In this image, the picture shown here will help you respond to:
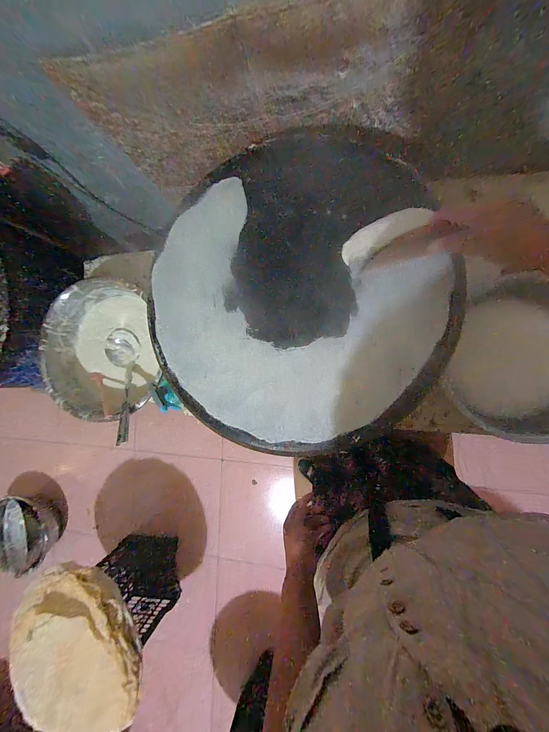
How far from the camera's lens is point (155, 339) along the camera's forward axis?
1.659 ft

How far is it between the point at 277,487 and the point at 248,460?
18.0 centimetres

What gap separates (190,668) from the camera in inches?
47.49

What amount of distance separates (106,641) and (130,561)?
0.51 m

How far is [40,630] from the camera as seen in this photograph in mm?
934

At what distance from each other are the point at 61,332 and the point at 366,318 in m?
0.80

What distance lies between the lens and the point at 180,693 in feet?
3.83

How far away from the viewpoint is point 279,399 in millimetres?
474

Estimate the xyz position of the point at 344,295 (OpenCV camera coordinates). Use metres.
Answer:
(0.112, -0.113, 0.443)

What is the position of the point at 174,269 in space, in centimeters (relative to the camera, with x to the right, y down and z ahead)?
(-17.4, -16.8, 48.0)

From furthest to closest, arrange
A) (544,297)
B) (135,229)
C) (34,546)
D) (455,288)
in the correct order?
(34,546), (135,229), (544,297), (455,288)

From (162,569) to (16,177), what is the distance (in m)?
1.63

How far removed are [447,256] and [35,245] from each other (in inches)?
35.27

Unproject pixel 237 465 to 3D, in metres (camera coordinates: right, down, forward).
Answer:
(-0.170, 0.460, 1.278)

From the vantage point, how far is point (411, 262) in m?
0.41

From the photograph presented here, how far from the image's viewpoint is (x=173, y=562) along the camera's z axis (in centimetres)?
142.8

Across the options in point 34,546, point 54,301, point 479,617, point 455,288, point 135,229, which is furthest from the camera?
point 34,546

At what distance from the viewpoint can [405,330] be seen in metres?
0.43

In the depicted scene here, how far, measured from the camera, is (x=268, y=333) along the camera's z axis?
0.47 m

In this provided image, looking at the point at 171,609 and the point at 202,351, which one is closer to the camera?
the point at 202,351

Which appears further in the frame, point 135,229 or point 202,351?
point 135,229

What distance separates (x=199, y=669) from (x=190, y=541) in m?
0.49

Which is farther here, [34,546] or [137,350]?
[34,546]
